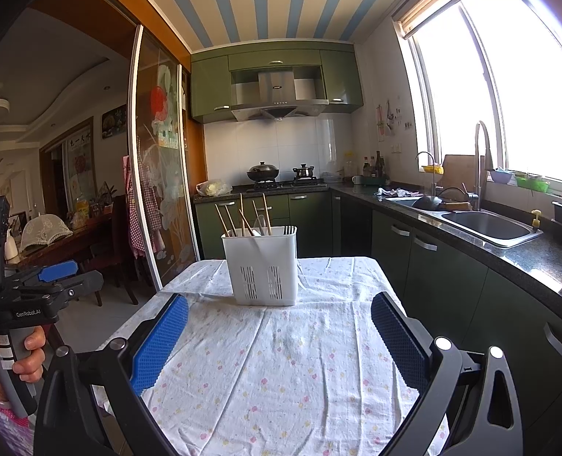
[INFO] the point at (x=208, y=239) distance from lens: 7.0 ft
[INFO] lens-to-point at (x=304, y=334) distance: 1.2 ft
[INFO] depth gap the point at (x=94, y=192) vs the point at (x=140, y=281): 1.1 ft
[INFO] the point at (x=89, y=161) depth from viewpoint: 7.6 ft
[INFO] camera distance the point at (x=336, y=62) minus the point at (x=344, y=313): 4.8 ft
